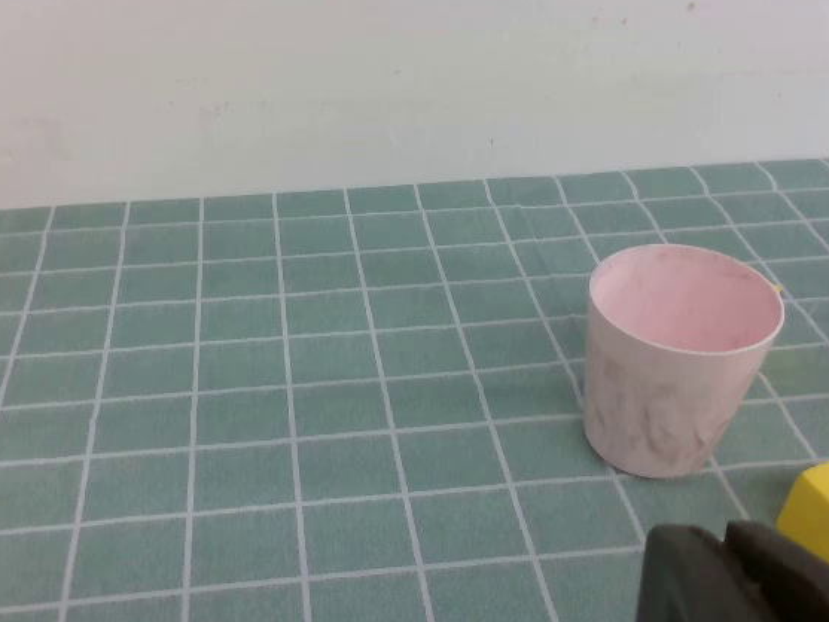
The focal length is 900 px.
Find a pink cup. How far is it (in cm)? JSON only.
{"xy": [685, 320], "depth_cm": 42.7}
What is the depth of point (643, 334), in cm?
43.2
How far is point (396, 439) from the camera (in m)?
0.441
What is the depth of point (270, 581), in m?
0.376
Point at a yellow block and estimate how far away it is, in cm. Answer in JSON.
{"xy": [810, 518], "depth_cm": 37.4}
